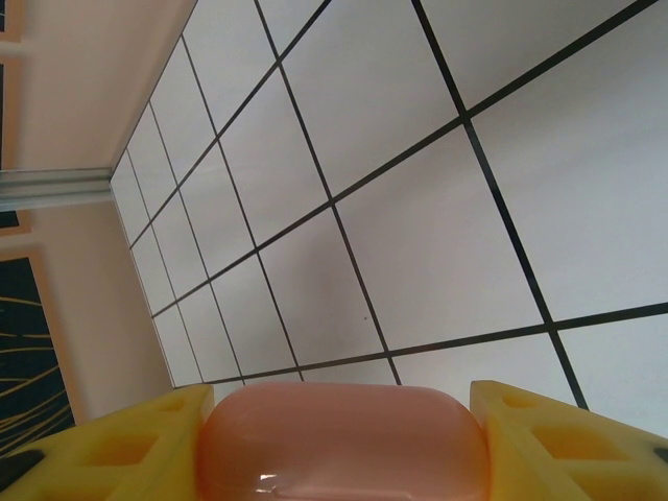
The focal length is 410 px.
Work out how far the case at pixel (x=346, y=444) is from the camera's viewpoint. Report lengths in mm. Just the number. 75
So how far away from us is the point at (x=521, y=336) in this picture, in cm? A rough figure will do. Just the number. 19
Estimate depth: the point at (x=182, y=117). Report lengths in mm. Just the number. 381
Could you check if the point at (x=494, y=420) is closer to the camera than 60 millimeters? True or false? False
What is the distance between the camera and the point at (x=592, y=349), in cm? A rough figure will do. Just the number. 17
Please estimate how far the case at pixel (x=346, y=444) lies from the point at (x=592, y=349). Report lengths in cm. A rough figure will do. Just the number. 14
